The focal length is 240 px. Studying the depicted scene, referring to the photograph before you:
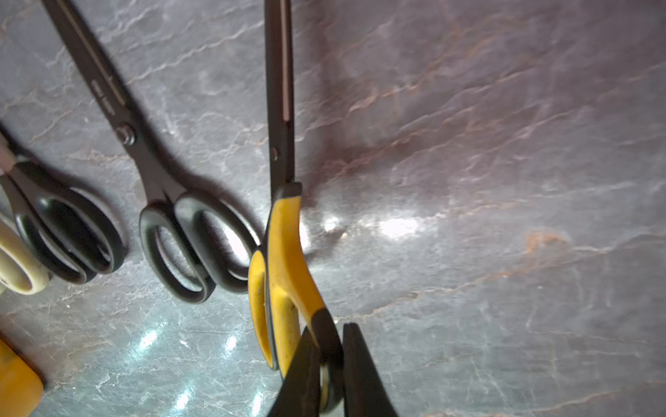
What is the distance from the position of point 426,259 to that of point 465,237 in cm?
2.3

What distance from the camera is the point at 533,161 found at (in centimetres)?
10.8

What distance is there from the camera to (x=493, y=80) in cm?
9.7

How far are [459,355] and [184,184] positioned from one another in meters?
0.199

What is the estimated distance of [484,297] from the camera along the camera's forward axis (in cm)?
14.1

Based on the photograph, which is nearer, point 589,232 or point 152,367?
point 589,232

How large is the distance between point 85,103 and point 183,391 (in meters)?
0.235

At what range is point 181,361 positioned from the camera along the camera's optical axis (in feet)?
0.674

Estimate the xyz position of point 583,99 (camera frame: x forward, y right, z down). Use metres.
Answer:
(0.096, 0.101, -0.041)

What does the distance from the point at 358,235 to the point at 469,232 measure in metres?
0.058

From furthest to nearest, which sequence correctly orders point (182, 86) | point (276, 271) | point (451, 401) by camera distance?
point (451, 401) > point (182, 86) > point (276, 271)

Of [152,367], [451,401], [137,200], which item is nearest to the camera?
[137,200]

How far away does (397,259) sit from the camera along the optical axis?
138 mm

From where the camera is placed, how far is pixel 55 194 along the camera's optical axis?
136 mm

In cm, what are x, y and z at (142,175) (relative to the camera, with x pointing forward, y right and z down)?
(13.0, -10.5, -1.7)

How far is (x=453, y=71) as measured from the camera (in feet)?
0.318

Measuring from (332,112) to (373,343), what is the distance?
0.145 metres

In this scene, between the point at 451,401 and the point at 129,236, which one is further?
the point at 451,401

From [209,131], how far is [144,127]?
0.035 metres

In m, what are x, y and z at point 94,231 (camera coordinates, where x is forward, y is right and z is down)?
(0.154, -0.156, 0.014)

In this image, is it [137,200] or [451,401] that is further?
[451,401]

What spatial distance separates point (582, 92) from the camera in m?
0.095

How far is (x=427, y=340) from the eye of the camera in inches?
6.33
